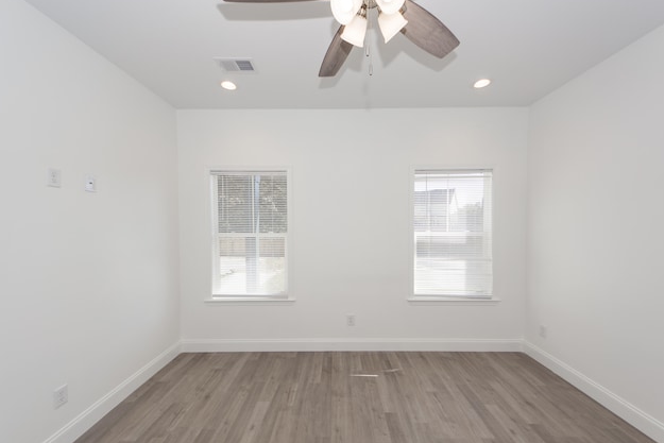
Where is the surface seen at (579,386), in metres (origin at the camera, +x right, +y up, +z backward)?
(2.16, -1.44, -2.34)

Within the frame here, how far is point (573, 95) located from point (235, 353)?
4253mm

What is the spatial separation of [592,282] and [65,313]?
3975 mm

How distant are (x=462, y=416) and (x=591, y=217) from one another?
6.37ft

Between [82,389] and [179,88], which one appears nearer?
[82,389]

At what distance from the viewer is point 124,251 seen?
89.5 inches

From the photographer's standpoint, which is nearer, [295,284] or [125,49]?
[125,49]

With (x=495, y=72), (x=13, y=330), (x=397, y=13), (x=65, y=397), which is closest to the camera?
(x=397, y=13)

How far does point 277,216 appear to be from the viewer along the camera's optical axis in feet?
10.2

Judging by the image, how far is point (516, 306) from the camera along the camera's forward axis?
9.95 feet

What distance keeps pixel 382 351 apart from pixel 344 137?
247 centimetres

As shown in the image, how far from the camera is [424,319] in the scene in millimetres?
3069

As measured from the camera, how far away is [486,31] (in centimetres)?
180

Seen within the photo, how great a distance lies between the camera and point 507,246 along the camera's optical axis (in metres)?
3.03

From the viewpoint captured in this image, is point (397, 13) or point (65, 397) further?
point (65, 397)

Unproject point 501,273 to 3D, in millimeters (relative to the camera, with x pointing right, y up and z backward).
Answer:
(1932, -592, -3044)

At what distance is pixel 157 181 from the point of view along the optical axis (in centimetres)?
271

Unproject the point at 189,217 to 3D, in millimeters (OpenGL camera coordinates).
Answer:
(-1637, 49, -3066)

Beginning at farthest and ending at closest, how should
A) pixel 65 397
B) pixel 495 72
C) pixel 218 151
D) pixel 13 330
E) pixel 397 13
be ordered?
pixel 218 151 > pixel 495 72 > pixel 65 397 > pixel 13 330 > pixel 397 13

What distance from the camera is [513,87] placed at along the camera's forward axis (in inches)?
101

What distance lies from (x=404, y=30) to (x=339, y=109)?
1.80 meters

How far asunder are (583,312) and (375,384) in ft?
6.27

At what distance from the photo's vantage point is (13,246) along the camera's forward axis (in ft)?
4.85
